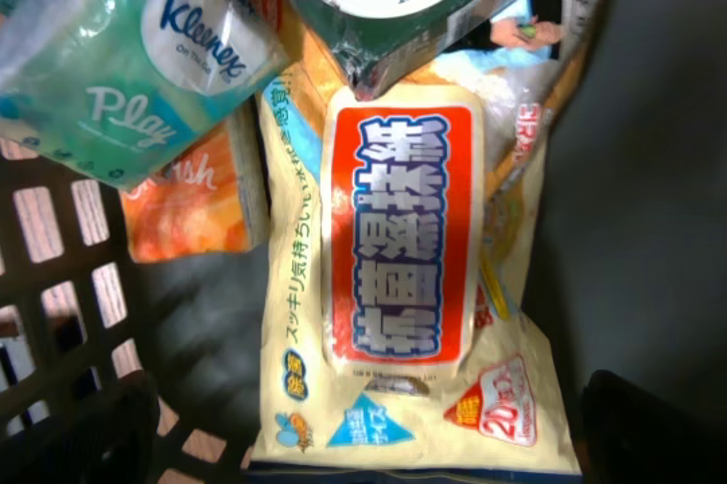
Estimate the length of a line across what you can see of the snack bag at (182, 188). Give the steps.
Physical size ≈ 5.4 cm
Opposite edges: (121, 198), (262, 175)
Size in pixels = sqrt((262 - 121)^2 + (198 - 175)^2) = 143 px
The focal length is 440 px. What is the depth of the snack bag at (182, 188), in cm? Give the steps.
Distance from the camera = focal length * physical size / size in pixels = 440 * 5.4 / 143 = 16.6 cm
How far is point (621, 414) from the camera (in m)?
0.080
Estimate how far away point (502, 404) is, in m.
0.147
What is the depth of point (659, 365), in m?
0.188
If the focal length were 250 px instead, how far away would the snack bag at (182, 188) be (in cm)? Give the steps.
Distance from the camera = focal length * physical size / size in pixels = 250 * 5.4 / 143 = 9.4 cm
